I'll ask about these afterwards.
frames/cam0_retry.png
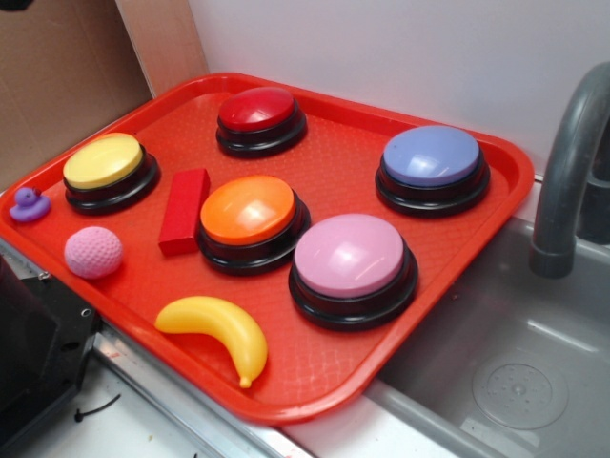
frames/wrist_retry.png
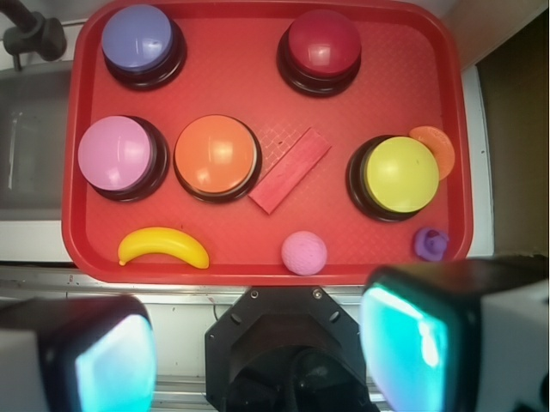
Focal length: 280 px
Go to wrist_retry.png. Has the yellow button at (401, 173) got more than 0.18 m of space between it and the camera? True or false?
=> true
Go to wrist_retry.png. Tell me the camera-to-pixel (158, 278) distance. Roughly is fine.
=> 0.27 m
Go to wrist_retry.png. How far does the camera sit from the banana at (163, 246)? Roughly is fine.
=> 0.26 m
